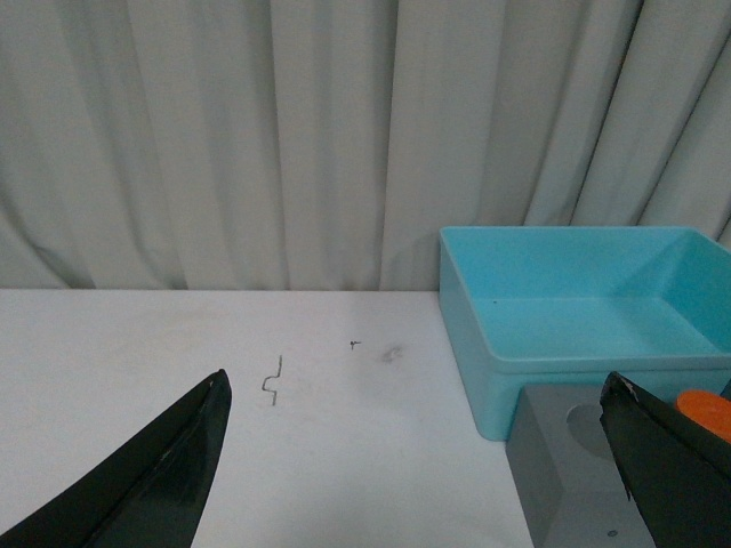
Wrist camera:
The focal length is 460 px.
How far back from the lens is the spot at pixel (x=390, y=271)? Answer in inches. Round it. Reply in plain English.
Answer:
About 23 in.
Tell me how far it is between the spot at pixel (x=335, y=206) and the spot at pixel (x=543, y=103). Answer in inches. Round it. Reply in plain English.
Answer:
I get 10 in.
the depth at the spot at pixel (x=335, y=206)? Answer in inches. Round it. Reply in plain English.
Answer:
Roughly 21 in.
